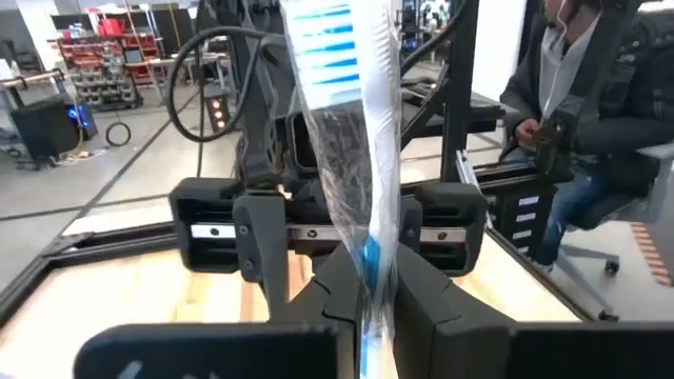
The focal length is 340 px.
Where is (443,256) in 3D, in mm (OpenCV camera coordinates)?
(65, 40, 214)

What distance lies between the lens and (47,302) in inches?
20.28

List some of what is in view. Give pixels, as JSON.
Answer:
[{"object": "seated person", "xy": [633, 134]}]

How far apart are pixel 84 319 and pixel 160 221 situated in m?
0.242

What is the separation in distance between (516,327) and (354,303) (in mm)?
34

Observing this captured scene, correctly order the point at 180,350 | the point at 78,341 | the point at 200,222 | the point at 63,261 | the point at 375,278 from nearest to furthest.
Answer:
the point at 180,350, the point at 375,278, the point at 200,222, the point at 78,341, the point at 63,261

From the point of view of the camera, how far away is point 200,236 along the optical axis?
0.685 feet

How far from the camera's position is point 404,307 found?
0.245ft

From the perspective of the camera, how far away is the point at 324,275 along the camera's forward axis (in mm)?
78

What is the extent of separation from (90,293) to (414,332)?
2.060 feet

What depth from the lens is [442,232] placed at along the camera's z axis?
0.209 metres

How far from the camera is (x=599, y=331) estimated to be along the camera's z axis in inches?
1.38

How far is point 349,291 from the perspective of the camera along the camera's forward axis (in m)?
0.070

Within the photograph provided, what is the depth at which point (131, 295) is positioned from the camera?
518 millimetres

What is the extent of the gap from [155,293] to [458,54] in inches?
23.22

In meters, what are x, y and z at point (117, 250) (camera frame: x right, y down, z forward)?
(-0.398, 0.102, 0.606)

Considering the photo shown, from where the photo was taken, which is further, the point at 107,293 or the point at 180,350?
the point at 107,293

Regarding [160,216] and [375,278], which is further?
[160,216]
